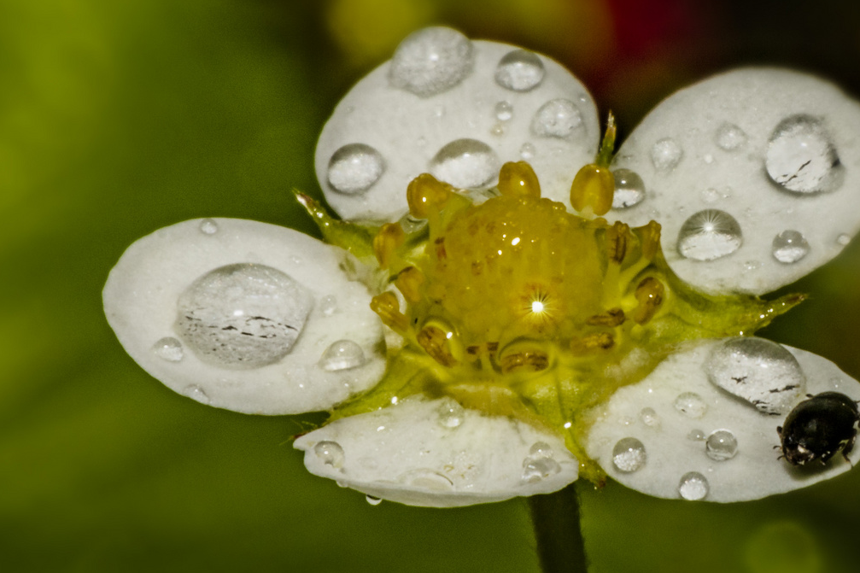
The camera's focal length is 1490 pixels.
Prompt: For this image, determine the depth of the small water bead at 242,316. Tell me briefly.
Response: The estimated depth of the small water bead at 242,316 from the camera is 0.030 m.

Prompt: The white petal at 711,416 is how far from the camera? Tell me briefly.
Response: The estimated depth of the white petal at 711,416 from the camera is 0.028 m.

